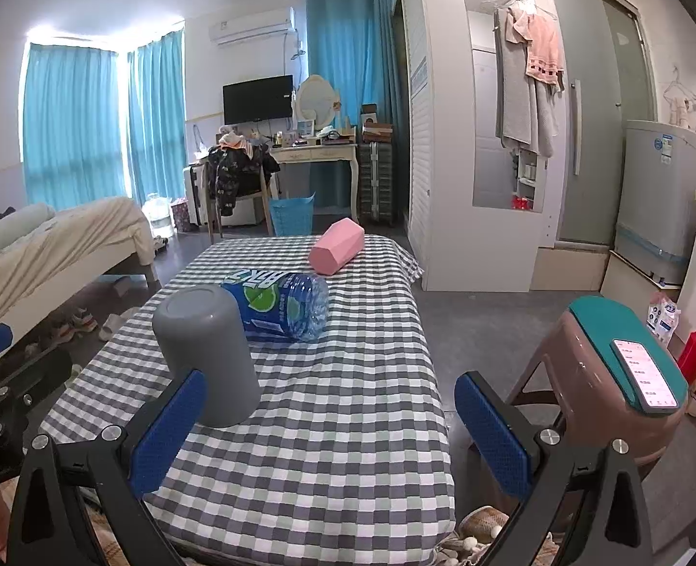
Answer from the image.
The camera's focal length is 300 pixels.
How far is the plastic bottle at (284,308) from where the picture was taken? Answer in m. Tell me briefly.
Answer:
0.279 m from the camera.
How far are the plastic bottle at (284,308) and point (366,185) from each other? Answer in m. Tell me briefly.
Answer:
I'd say 2.229 m.
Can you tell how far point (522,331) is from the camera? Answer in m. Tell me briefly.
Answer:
Its depth is about 1.116 m.
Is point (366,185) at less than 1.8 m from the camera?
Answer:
no
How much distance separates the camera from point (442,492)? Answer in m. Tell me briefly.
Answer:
It's about 0.156 m away.
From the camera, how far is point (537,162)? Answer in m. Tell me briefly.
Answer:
I'd estimate 1.113 m.
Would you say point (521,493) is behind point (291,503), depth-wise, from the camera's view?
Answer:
no
